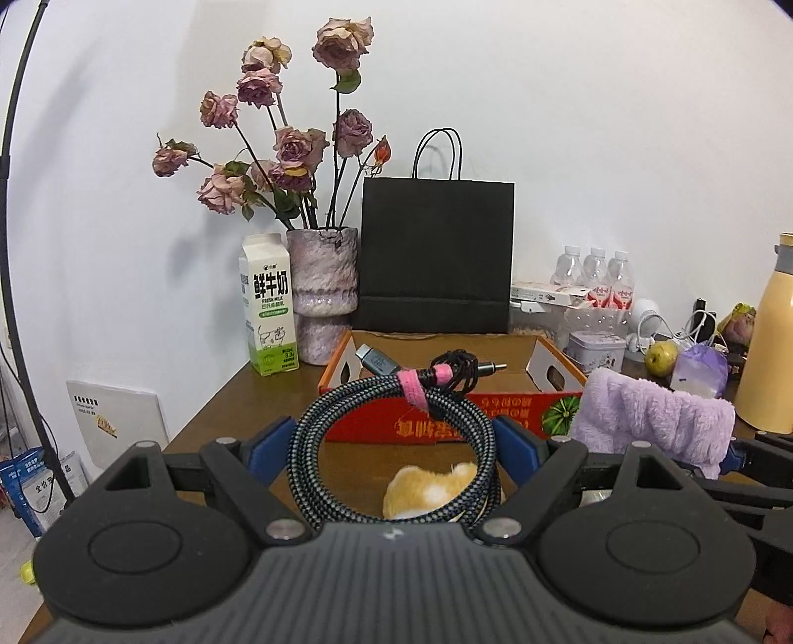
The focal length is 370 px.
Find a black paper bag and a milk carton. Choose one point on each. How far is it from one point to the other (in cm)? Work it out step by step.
Black paper bag: at (436, 258), depth: about 59.6 cm
Milk carton: at (270, 307), depth: about 58.0 cm
Gap in the image plane: about 28.3 cm
Depth gap = 59.6 - 58.0 = 1.6 cm
Total distance = sqrt(gap in the image plane^2 + depth gap^2) = sqrt(28.3^2 + 1.6^2) = 28.3 cm
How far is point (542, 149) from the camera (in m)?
0.633
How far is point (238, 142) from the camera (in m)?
0.649
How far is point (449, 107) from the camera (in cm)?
61.9
